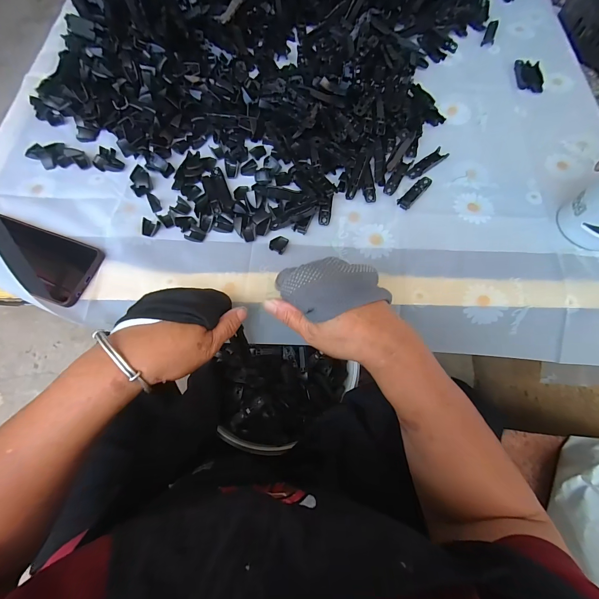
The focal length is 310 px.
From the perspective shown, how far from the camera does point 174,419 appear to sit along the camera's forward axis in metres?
0.430

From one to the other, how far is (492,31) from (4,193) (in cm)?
77.8

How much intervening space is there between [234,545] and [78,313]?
0.299 meters

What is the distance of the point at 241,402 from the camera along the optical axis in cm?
52.7

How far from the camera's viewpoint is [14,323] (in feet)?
2.615

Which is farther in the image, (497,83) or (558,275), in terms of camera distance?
(497,83)

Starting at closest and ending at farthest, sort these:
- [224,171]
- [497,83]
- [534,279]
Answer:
[534,279]
[224,171]
[497,83]

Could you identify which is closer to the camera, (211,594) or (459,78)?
(211,594)

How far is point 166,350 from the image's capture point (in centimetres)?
25.0

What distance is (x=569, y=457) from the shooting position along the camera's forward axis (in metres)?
0.397

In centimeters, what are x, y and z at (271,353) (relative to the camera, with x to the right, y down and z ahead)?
(-5.0, 9.6, 54.3)

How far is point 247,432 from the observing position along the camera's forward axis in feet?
1.680

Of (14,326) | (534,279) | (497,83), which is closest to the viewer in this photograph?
(534,279)

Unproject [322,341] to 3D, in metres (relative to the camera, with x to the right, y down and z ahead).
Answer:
(0.020, 0.037, 0.271)

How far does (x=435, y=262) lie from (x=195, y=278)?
28.7 centimetres

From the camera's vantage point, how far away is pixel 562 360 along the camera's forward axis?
1.125ft

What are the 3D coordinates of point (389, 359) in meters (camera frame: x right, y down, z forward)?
(0.074, 0.050, 0.255)

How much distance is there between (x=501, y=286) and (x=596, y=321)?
104 mm

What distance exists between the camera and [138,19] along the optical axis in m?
0.458

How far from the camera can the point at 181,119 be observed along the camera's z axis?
43.7 cm

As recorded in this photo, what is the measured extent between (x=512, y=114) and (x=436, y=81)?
12.3 centimetres

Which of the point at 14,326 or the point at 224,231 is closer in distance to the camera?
the point at 224,231

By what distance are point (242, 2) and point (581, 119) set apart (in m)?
0.534
